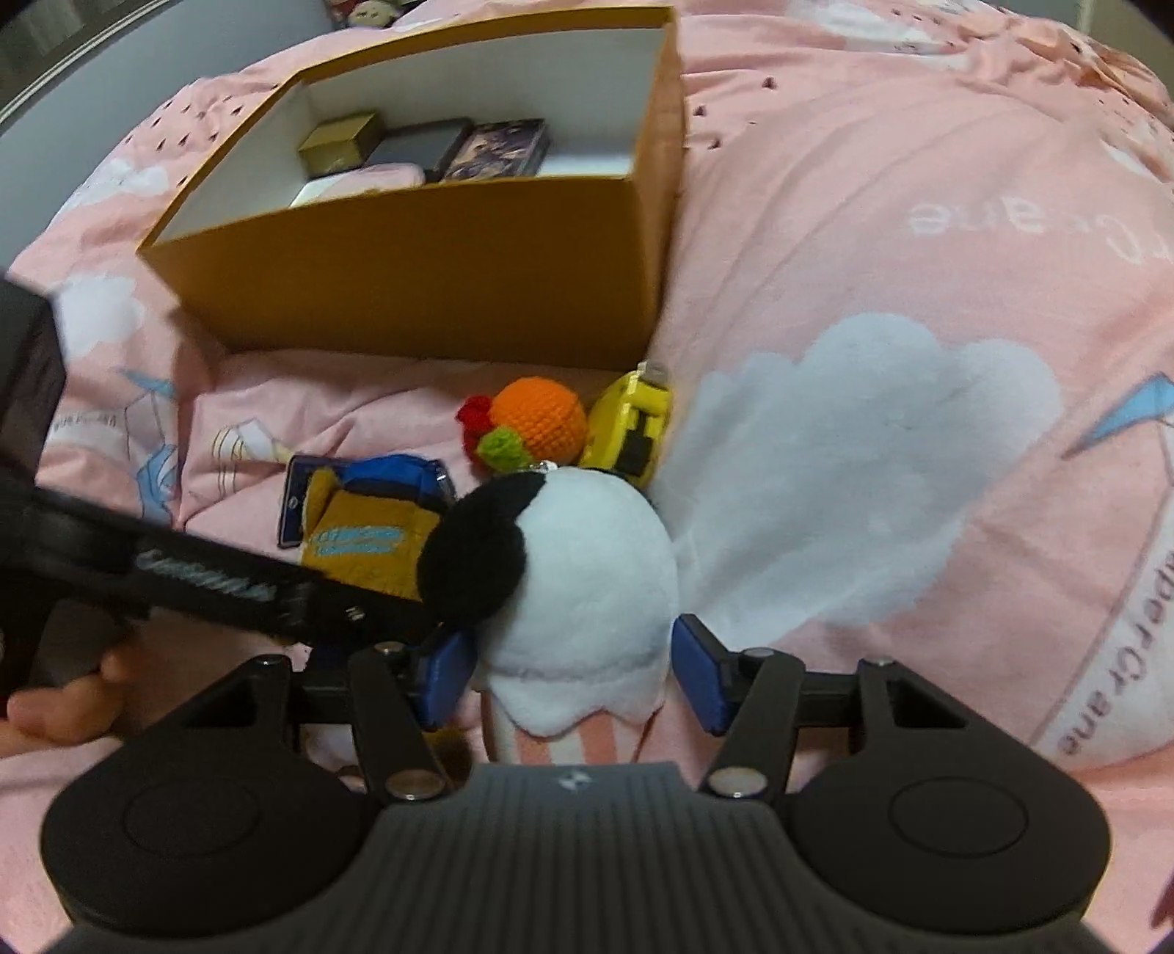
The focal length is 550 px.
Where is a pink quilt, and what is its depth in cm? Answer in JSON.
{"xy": [915, 339], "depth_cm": 12.6}
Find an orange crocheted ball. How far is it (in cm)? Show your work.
Position in the image: (548, 415)
Edge pixels: (507, 386), (582, 449)
Span in pixels = √((582 - 507)² + (449 - 386)²) = 98 px
True span ≈ 4.2 cm
Distance from the camera = focal length × true span / span in pixels = 550 × 4.2 / 98 = 23.6 cm
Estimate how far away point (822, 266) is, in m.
0.160
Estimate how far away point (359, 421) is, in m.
0.273
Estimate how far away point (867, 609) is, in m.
0.122
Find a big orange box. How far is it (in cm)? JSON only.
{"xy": [544, 269], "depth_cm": 20.8}
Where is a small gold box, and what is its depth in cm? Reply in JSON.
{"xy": [340, 144], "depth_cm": 32.8}
